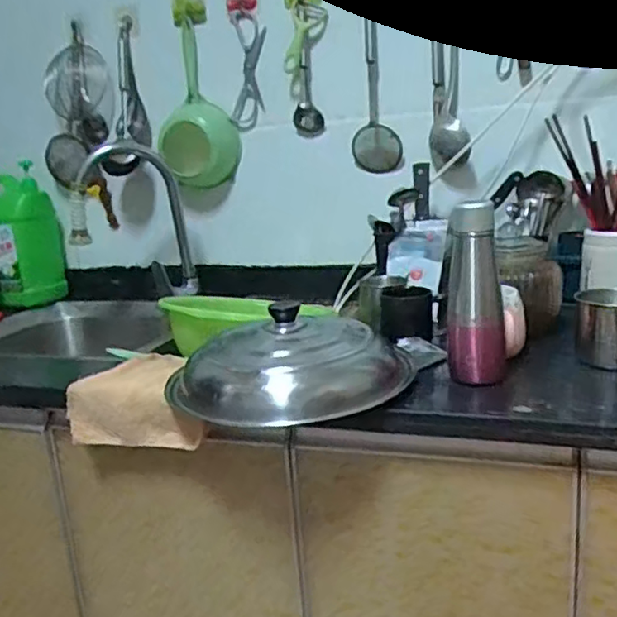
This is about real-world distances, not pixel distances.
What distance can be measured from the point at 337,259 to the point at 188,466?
649 mm

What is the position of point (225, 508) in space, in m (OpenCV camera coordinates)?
(-0.121, 0.292, 0.924)

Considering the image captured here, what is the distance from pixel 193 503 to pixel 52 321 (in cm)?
66.1

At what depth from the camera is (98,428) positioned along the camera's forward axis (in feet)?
2.83

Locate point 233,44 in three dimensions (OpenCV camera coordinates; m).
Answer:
(-0.153, -0.540, 1.291)

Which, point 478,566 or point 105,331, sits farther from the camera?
point 105,331

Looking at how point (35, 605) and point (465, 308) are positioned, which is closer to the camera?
point (465, 308)

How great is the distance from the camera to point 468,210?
29.46 inches

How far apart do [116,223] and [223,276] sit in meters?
0.34

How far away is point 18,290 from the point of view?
144.5 cm

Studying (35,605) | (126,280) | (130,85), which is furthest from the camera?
(126,280)

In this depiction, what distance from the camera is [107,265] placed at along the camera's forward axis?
5.145ft

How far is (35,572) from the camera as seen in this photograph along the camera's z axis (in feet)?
3.95

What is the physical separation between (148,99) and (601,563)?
1244 mm

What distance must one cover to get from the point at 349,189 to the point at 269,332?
65.5cm

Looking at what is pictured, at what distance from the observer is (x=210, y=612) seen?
981mm

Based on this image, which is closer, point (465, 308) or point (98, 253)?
point (465, 308)

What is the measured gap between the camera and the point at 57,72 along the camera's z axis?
4.598ft

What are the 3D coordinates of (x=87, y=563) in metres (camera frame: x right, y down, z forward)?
(-0.364, 0.420, 1.041)

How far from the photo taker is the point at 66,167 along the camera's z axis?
1.55 metres

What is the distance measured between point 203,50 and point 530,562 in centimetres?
112.4

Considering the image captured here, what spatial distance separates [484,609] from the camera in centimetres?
80.2

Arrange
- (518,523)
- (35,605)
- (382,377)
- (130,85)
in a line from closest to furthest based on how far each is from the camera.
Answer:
1. (518,523)
2. (382,377)
3. (35,605)
4. (130,85)
